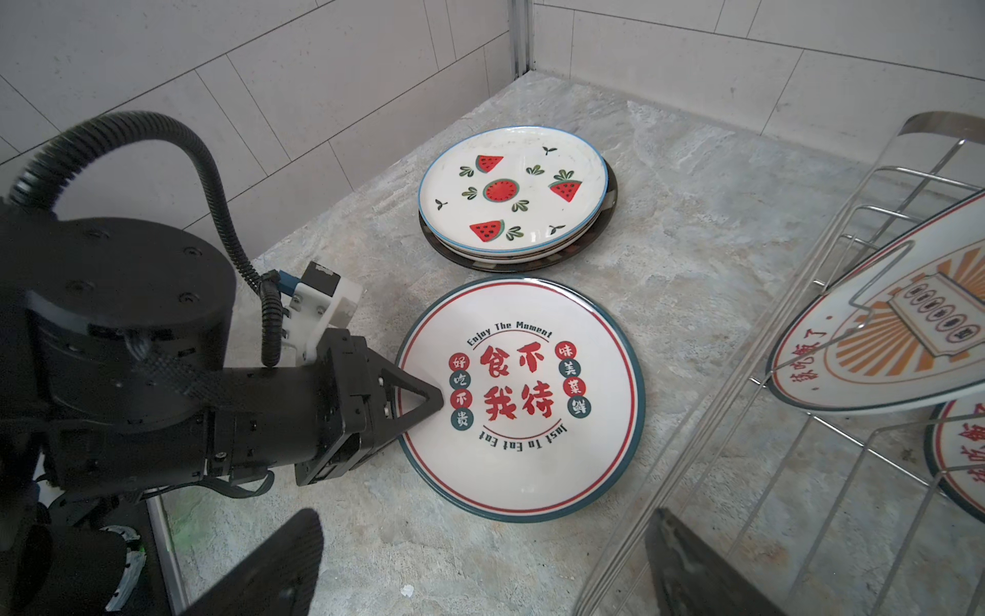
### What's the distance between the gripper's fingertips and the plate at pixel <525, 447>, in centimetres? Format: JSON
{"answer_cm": 18.1}

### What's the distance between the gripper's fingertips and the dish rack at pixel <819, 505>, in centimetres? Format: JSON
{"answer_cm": 26.9}

